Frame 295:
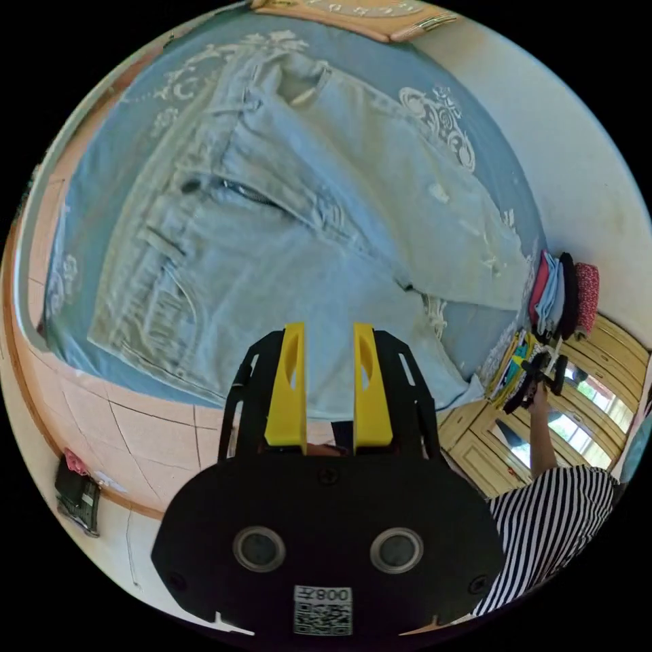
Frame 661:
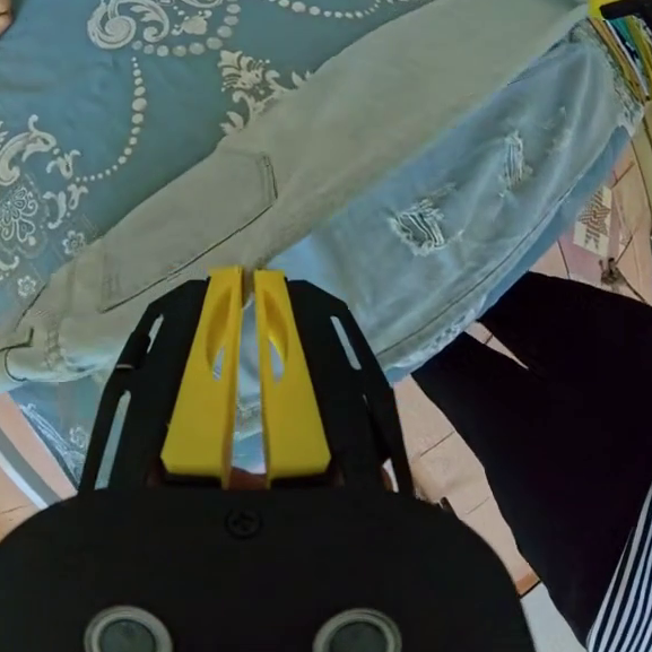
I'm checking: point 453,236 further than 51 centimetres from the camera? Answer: No
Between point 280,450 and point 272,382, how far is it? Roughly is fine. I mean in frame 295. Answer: Roughly 3 centimetres
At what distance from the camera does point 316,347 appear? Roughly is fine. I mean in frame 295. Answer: Roughly 23 centimetres
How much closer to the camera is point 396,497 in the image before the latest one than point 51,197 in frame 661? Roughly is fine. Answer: 20 centimetres
